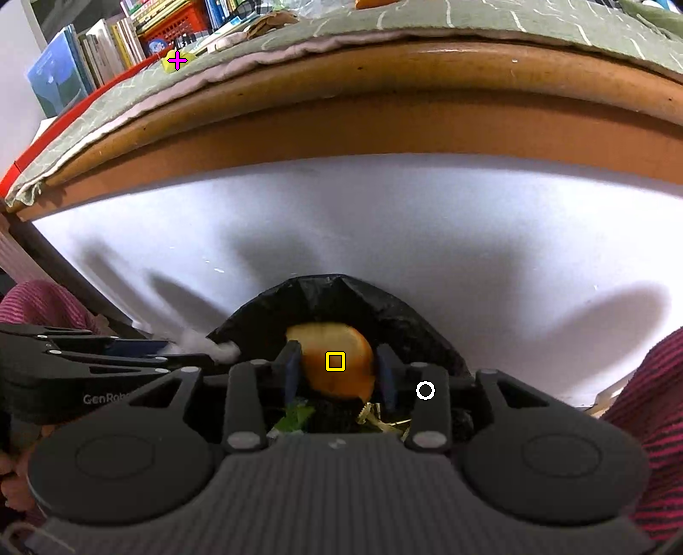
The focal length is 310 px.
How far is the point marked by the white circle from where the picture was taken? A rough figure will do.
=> About 8 centimetres
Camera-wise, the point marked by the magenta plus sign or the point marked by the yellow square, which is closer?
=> The point marked by the yellow square
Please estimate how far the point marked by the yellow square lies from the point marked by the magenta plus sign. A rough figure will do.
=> About 35 centimetres
